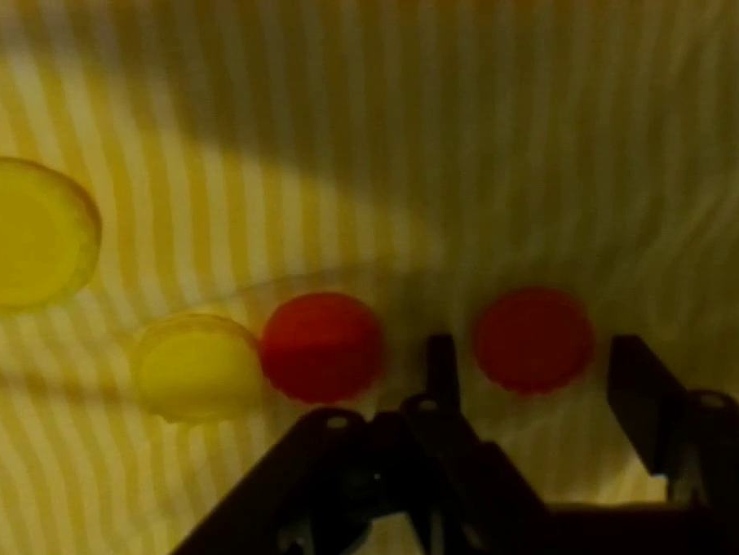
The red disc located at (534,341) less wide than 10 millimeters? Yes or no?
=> No.
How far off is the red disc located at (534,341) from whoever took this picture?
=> Roughly 6.0 inches from the viewpoint.
